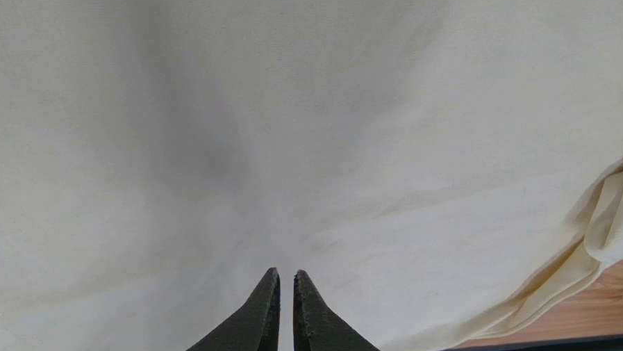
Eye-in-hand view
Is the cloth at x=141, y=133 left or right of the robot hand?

left

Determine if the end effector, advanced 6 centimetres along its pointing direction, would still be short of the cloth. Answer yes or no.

no

